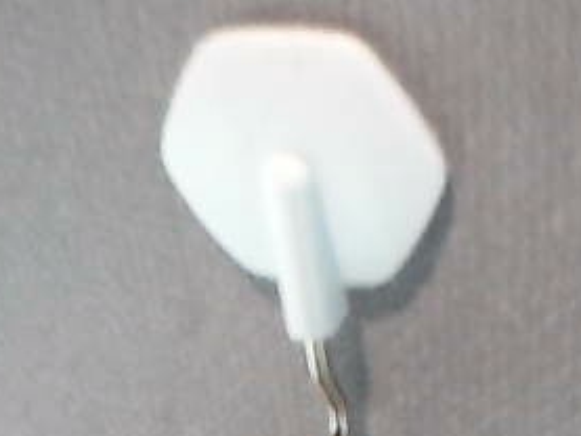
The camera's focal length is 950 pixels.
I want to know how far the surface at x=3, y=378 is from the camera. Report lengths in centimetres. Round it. It's about 14 cm away.
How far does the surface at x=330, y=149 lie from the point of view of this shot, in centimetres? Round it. Roughly 10 cm from the viewpoint.
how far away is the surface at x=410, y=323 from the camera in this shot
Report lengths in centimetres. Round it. Its depth is about 11 cm.
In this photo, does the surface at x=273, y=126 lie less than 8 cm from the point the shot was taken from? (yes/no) no
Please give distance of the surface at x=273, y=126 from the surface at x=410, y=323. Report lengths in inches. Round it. approx 1 in
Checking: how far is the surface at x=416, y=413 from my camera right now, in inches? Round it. About 5 in.
